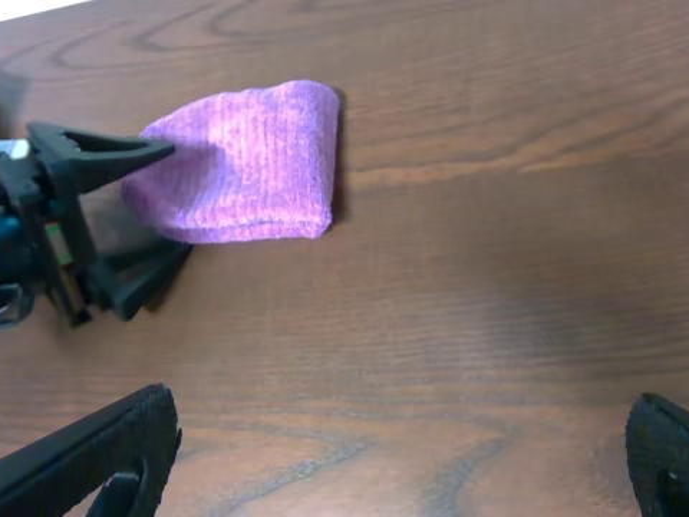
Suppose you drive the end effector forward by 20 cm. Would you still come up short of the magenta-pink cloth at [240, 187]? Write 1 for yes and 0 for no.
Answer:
1
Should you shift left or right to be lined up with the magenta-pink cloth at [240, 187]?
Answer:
Left.
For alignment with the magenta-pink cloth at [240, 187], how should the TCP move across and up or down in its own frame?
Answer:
11.6 cm left; 2.3 cm down.
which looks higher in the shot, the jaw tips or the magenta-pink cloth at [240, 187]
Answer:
The magenta-pink cloth at [240, 187].
